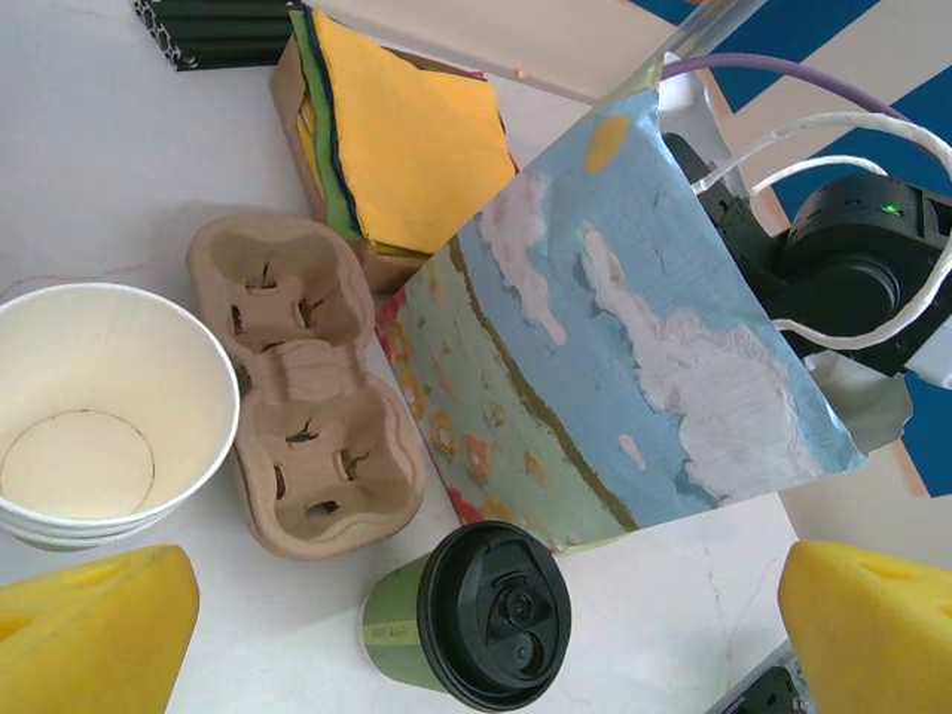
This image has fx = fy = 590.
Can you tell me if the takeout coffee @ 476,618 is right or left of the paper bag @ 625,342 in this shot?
Left.
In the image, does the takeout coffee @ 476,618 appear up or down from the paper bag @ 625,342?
Down.
